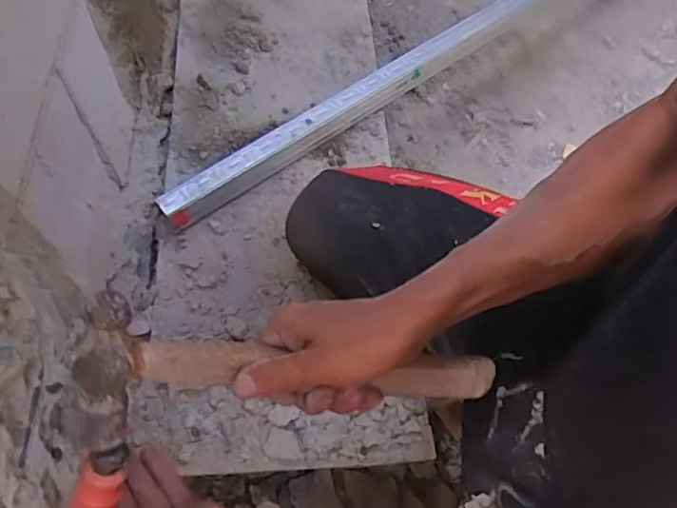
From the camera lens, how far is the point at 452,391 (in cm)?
43.7

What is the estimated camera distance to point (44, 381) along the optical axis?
0.47 meters

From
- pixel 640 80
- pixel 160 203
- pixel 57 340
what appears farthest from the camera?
pixel 640 80

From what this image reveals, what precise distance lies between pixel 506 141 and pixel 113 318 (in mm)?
743

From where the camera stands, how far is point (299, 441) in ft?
1.90

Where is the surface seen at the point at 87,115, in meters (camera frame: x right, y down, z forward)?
(-0.263, -0.144, 0.606)

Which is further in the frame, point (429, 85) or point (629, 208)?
point (429, 85)

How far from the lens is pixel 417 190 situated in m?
0.54

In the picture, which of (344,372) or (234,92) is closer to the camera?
(344,372)

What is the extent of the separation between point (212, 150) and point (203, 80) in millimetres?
108

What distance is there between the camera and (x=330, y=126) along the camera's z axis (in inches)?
29.53

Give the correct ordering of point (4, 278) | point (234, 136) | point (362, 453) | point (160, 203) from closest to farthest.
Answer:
point (4, 278) → point (362, 453) → point (160, 203) → point (234, 136)

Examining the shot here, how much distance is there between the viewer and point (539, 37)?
104.0 centimetres

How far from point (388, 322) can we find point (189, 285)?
0.34 meters

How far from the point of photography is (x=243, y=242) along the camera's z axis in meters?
0.69

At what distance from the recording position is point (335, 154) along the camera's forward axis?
759 millimetres

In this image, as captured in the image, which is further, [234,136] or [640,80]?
[640,80]

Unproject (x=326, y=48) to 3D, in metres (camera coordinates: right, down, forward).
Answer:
(-0.017, -0.292, 0.823)

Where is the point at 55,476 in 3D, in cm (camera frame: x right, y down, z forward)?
(-22.9, 18.0, 47.1)

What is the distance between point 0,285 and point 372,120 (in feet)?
1.68

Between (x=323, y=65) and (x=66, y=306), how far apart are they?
47.9cm

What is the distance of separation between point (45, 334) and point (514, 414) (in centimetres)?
39.5

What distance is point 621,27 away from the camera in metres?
1.10
